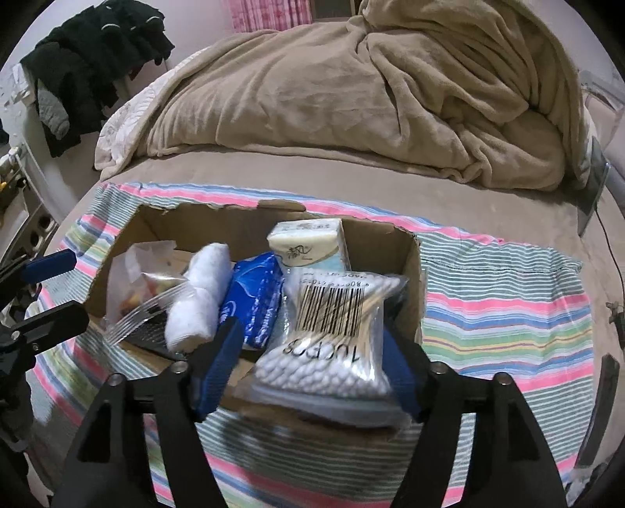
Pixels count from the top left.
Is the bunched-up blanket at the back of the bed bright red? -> No, the bunched-up blanket is beige-brown.
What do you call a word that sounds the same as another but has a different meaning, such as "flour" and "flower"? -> A homophone
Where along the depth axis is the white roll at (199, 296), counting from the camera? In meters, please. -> 0.141
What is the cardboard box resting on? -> A striped cloth
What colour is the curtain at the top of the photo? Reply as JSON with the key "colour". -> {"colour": "pink"}
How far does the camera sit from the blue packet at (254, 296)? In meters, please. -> 0.156
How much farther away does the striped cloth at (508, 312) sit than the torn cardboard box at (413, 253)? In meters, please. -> 0.028
